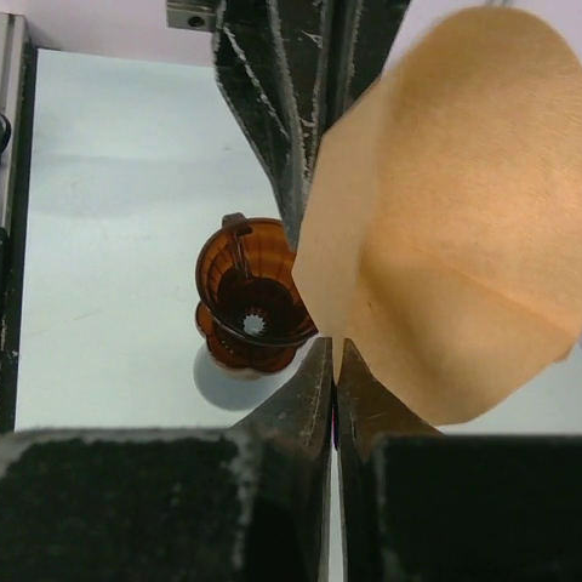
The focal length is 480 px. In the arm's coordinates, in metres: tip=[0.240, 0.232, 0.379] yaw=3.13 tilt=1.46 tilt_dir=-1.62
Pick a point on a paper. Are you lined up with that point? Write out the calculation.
Paper: at (490, 297)
Where the gripper would land if it went straight down: (213, 510)
Gap right in the image ≈ 0.049 m
Gap up in the image ≈ 0.018 m
Image right, in the arm's axes = (cos(yaw), sin(yaw)) = (cos(3.13), sin(3.13)) = (-1.000, 0.012)
Image up, in the arm's axes = (-sin(yaw), cos(yaw)) = (-0.012, -1.000)
Move = gap right × image right + gap up × image up = 0.049 × (-1.000, 0.012) + 0.018 × (-0.012, -1.000) = (-0.049, -0.017) m
Goal = tip + move = (0.240, 0.232) + (-0.049, -0.017) = (0.191, 0.215) m
Distance to move = √((-0.049)² + (-0.017)²) = 0.052 m
Lined up (within 0.02 m)? 0.052 ≥ 0.02, so no
